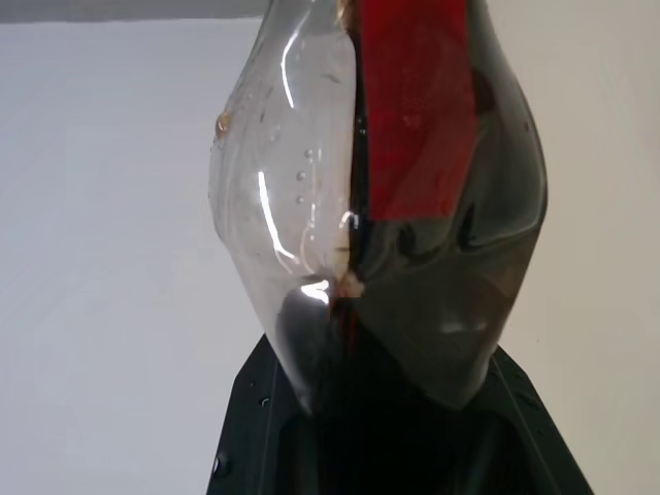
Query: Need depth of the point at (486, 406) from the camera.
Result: around 6.7 cm
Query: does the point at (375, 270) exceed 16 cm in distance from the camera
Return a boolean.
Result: false
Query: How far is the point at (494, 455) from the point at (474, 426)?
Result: around 0.5 cm
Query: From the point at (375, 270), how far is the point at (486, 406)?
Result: around 2.9 cm
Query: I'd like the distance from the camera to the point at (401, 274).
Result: around 7.2 cm
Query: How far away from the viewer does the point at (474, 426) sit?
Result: around 6.4 cm
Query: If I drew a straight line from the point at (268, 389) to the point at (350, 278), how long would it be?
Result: around 2.3 cm
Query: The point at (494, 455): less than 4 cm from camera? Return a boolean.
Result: false
